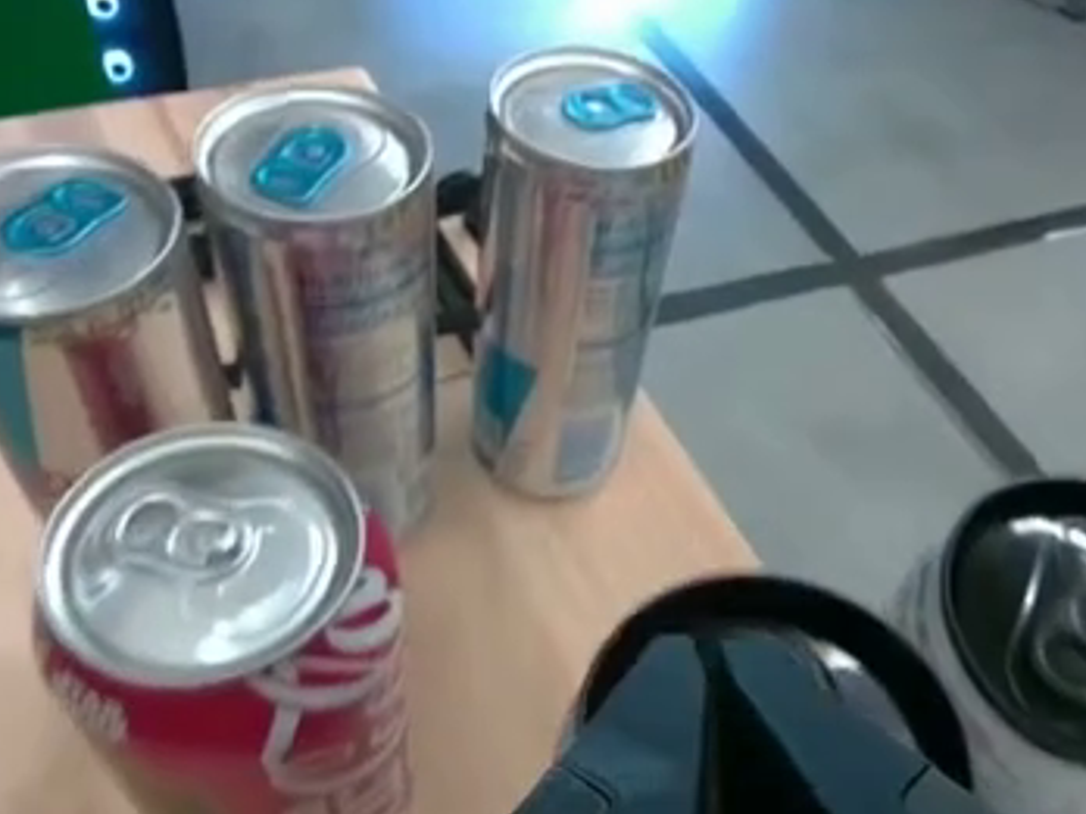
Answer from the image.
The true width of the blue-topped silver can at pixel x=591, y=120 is 49 mm.
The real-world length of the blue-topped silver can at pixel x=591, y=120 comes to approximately 136 mm.
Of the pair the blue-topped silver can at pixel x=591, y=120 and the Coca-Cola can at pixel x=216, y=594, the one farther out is the blue-topped silver can.
